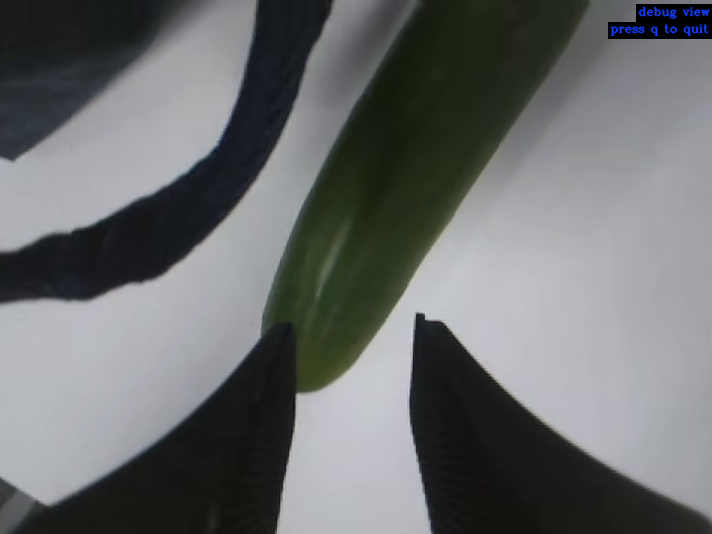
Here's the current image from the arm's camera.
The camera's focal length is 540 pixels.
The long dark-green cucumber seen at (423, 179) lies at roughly 15 centimeters from the camera.
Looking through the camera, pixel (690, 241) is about 19 centimeters away.
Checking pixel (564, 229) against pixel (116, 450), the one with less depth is pixel (564, 229).
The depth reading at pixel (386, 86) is 15 centimeters.
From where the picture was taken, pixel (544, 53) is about 15 centimeters away.
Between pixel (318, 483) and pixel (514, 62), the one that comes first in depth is pixel (514, 62).
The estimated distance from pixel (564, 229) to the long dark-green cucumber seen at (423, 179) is 7 centimeters.
